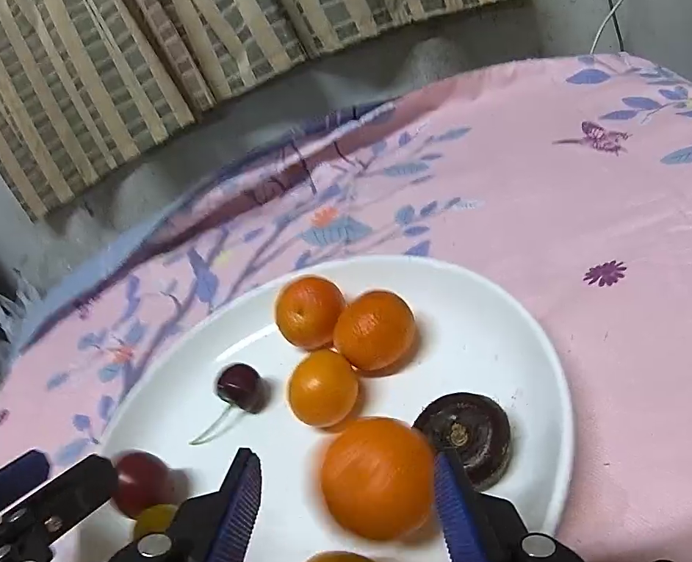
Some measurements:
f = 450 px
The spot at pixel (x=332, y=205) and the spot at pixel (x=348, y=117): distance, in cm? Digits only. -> 15.1
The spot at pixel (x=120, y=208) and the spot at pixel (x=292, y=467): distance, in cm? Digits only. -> 120.0
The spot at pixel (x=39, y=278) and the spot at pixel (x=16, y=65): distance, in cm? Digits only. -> 62.3
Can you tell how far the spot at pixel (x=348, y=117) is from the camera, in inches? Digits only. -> 20.2
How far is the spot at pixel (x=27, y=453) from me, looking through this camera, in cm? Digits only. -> 18.5
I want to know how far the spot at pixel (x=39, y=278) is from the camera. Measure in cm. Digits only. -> 109.8
